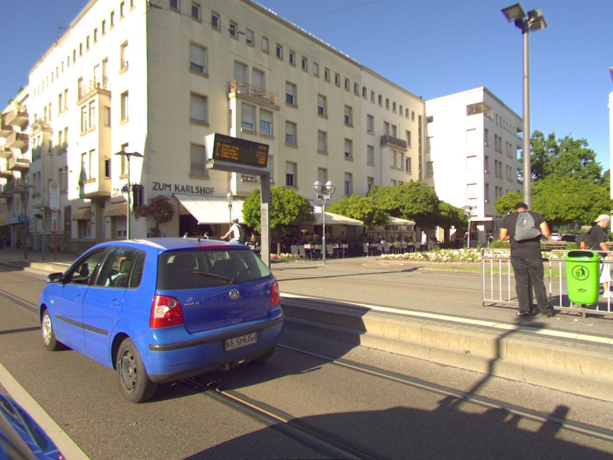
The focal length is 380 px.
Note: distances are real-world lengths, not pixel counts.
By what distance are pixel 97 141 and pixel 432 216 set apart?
89.9 ft

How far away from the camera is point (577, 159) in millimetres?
62953

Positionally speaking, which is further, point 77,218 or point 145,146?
point 77,218

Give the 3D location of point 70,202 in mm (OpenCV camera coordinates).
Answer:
(-19772, -2214, 33079)

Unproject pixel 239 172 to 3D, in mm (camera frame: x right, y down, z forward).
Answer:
(-1640, -1380, 9544)

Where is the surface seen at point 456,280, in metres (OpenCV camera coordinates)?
(4.53, 1.47, 11.31)

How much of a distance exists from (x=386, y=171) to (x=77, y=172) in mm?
28963

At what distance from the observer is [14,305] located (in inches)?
347

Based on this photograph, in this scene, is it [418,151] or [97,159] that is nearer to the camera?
[97,159]

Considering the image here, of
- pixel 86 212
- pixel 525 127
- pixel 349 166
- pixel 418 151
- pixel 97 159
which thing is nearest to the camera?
pixel 525 127

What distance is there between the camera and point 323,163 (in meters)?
34.9

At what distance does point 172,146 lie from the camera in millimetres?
24471

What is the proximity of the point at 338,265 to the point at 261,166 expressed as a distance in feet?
29.8

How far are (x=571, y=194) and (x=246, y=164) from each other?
28935mm

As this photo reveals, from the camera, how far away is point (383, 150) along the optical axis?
137ft

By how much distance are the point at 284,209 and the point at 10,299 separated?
13.4m

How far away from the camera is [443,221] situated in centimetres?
3716

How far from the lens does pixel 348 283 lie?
9801 mm

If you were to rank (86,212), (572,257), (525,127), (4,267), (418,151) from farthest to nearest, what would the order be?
1. (418,151)
2. (86,212)
3. (4,267)
4. (525,127)
5. (572,257)

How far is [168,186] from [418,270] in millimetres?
16567

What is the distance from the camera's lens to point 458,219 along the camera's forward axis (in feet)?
116

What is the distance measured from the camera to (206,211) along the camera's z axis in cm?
2400

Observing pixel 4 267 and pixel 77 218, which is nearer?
pixel 4 267
